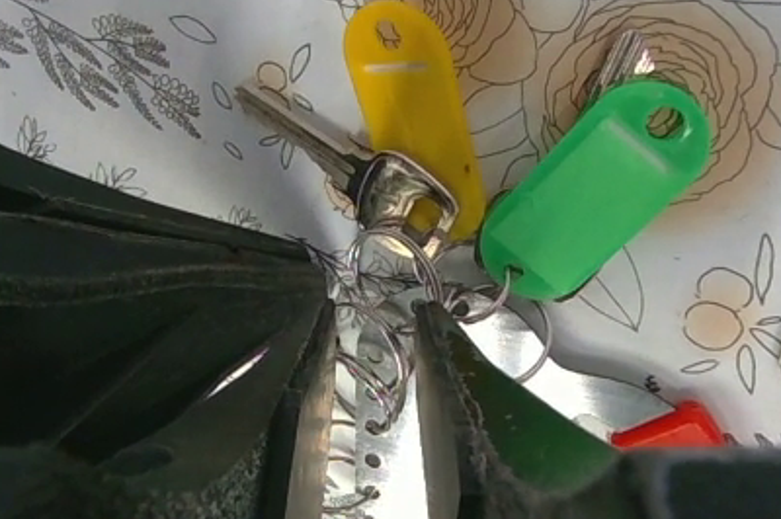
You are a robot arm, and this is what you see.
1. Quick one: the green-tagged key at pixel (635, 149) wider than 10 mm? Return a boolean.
true
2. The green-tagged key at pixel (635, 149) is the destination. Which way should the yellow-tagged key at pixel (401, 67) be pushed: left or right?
right
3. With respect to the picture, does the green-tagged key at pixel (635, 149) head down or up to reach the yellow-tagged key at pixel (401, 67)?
up
